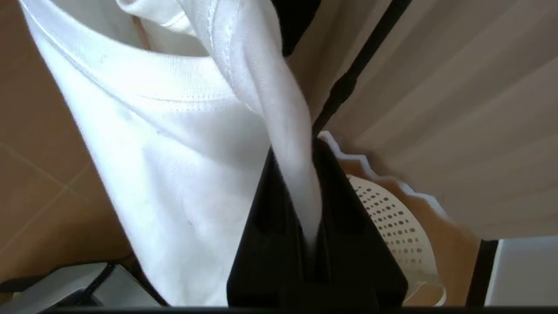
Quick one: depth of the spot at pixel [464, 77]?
about 726mm
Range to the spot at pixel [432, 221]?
about 1348mm
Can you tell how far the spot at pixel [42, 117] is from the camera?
about 1177mm
